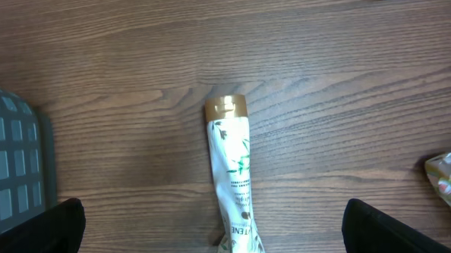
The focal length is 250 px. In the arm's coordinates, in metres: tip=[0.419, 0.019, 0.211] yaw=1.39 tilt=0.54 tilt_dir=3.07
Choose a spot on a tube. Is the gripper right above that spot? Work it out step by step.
Tube: pixel (241, 247)
Going straight down, the gripper lands at: (218, 170)
Error right in the image: about 0.024 m
Error up in the image: about -0.077 m
Image right, in the arm's axes = (cos(yaw), sin(yaw)) = (cos(1.39), sin(1.39)) = (0.180, 0.984)
Image up, in the arm's axes = (-sin(yaw), cos(yaw)) = (-0.984, 0.180)
Move = error right * image right + error up * image up = 0.024 * (0.180, 0.984) + (-0.077) * (-0.984, 0.180) = (0.080, 0.010) m
Goal = tip + move = (0.419, 0.019) + (0.080, 0.010) = (0.499, 0.029) m
Length of the move = sqrt(0.080^2 + 0.010^2) = 0.081 m
Lined up (within 0.02 m)? 0.081 >= 0.02, so no
